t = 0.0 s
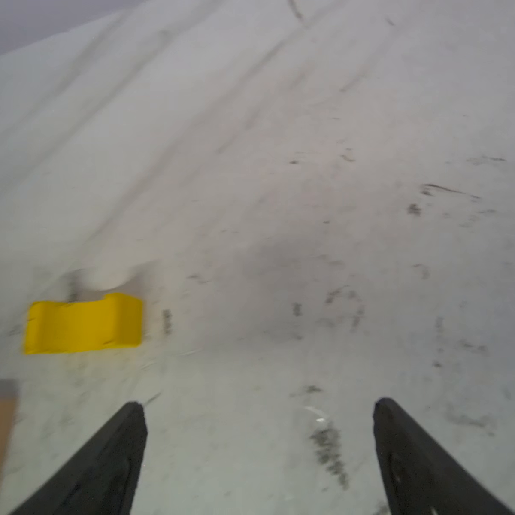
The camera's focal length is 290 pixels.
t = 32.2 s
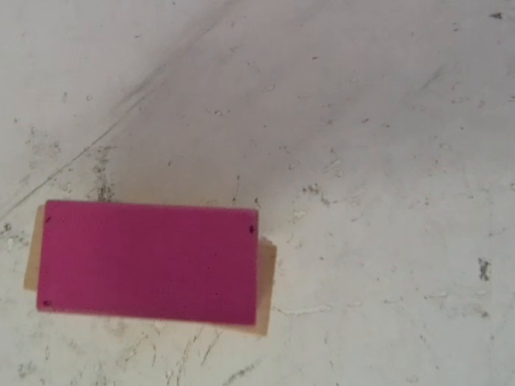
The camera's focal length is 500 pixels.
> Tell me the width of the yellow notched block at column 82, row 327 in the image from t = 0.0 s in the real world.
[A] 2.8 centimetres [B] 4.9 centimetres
A
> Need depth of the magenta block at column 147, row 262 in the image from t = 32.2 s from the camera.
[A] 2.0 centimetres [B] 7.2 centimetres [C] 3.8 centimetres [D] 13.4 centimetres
D
